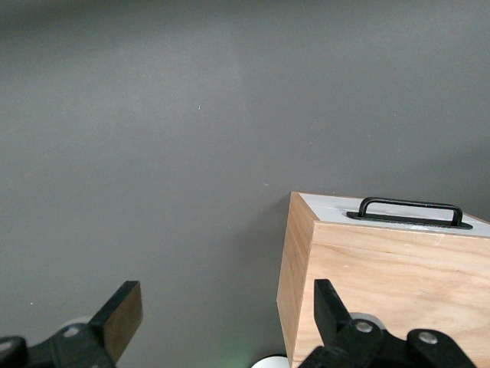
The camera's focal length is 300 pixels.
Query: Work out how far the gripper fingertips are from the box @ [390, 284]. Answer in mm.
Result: 362 mm, roughly.
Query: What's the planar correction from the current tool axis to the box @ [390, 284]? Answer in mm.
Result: Shift 222 mm to the right and 106 mm down.
